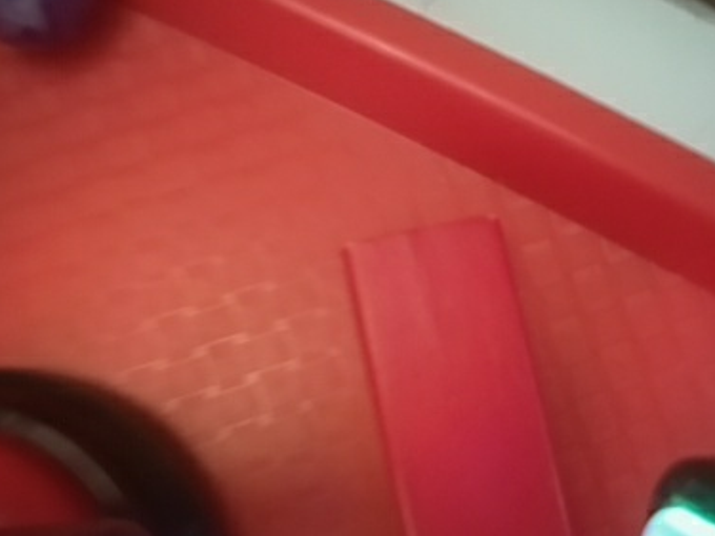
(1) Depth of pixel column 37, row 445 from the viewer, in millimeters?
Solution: 96 mm
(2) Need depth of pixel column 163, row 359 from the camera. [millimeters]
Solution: 126 mm
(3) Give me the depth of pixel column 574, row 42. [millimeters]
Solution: 140 mm
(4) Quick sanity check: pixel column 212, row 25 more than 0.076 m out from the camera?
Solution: Yep
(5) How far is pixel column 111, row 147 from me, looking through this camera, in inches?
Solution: 5.4 in
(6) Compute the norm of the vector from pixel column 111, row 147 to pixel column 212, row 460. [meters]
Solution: 0.068 m
